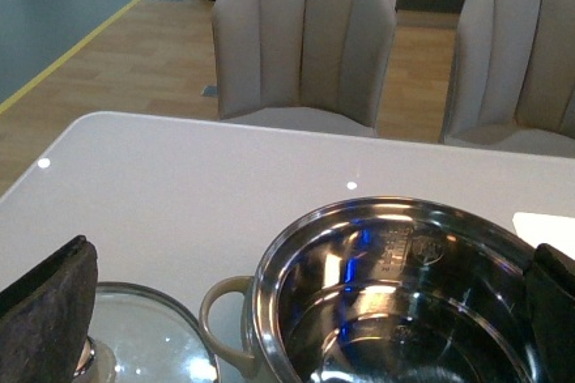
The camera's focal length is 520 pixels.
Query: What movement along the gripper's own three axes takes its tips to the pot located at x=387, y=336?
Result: Right: 10.0 cm, then down: 29.0 cm, then forward: 22.5 cm.
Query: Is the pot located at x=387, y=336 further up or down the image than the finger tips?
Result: Down.
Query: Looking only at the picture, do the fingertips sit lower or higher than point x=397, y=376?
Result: Higher.
